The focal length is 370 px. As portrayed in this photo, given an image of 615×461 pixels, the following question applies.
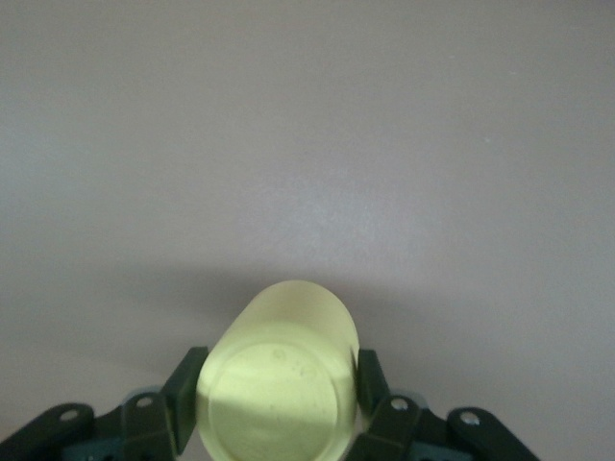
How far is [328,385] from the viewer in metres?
0.127

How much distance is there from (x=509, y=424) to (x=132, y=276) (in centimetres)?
28.4

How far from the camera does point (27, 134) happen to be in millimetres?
276

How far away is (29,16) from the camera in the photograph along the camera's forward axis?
283 mm

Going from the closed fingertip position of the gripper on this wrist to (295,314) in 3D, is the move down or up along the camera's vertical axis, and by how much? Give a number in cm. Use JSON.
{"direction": "up", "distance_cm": 2.7}

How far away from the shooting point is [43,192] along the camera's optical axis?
273 millimetres

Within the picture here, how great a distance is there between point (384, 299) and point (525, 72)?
19.4cm

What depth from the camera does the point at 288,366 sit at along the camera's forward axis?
127 millimetres

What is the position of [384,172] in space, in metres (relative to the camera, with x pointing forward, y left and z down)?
(0.267, -0.054, -0.043)

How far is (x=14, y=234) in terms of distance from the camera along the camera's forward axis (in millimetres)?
272

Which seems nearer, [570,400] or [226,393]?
[226,393]

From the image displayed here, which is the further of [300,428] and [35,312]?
[35,312]

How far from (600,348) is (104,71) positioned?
0.409 metres

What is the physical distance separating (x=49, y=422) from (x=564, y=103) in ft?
1.108

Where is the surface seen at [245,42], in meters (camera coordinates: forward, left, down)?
(0.276, 0.048, -0.142)

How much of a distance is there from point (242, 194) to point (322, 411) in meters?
0.176

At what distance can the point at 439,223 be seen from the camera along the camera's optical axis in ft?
0.863

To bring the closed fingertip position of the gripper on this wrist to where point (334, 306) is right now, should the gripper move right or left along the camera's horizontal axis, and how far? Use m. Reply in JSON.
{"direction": "right", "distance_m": 0.024}

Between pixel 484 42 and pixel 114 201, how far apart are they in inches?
11.65

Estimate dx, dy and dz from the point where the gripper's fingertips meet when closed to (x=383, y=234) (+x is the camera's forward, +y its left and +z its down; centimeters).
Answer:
(10.0, -6.3, -5.8)

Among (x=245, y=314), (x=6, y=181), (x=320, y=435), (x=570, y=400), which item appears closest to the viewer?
(x=320, y=435)

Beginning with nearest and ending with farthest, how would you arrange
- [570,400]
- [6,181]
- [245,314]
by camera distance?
[245,314] < [570,400] < [6,181]

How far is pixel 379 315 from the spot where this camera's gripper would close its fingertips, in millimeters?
113

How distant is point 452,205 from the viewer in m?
0.264

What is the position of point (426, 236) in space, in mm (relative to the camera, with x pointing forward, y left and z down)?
(263, -82, 3)

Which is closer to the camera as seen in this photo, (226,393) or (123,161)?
(226,393)

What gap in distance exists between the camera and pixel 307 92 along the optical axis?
0.272m
